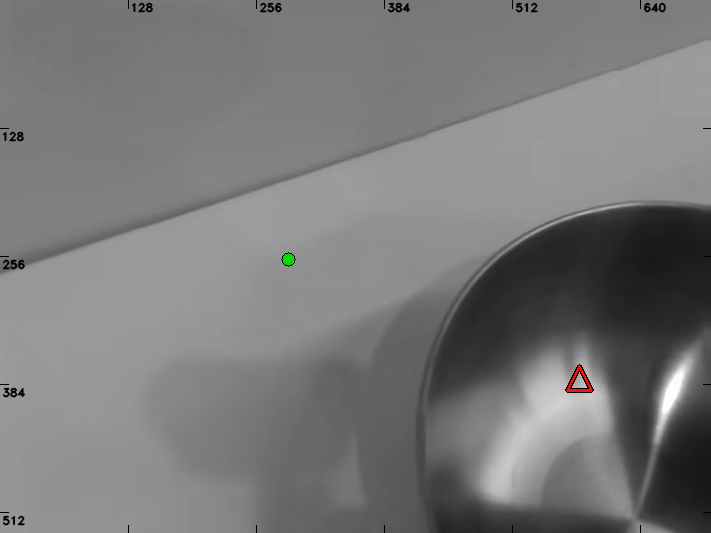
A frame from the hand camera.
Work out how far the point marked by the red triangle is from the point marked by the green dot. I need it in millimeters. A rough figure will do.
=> 176 mm
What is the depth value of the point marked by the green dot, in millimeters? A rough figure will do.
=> 403 mm
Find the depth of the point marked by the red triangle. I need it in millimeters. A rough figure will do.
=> 320 mm
